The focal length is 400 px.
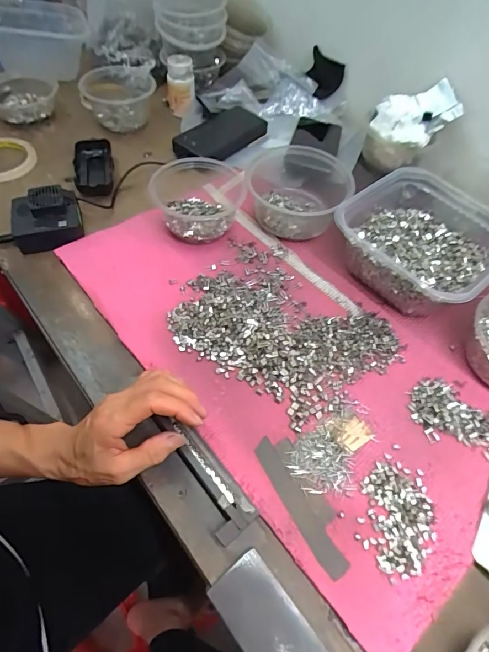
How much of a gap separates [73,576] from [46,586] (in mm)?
32

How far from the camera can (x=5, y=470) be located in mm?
348

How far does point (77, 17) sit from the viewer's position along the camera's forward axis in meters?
0.78

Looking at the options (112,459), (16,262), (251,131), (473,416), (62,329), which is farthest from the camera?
(251,131)

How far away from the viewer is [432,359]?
17.46 inches

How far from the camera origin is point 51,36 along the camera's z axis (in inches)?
26.10

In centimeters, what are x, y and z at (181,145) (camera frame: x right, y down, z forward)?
(-9.7, -27.8, 61.6)

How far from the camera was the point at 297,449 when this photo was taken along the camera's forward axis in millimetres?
377

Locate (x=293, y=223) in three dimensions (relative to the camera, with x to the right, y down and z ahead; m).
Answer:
(0.063, -0.132, 0.515)

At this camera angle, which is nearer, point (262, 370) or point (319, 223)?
point (262, 370)

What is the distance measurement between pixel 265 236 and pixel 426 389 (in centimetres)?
27.4

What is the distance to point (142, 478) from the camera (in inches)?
14.35

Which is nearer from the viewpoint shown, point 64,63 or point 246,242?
point 246,242

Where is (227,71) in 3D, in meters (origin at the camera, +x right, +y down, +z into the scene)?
(-0.030, -0.452, 0.712)

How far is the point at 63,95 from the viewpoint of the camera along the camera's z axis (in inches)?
27.76

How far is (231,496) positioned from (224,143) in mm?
500

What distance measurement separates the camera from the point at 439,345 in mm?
454

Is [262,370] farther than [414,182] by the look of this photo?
No

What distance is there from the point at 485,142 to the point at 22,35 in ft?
2.54

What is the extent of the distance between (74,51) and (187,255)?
0.52m

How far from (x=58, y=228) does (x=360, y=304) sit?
375mm

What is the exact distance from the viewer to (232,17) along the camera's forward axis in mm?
760

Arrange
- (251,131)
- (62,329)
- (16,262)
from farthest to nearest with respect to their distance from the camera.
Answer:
(251,131)
(16,262)
(62,329)
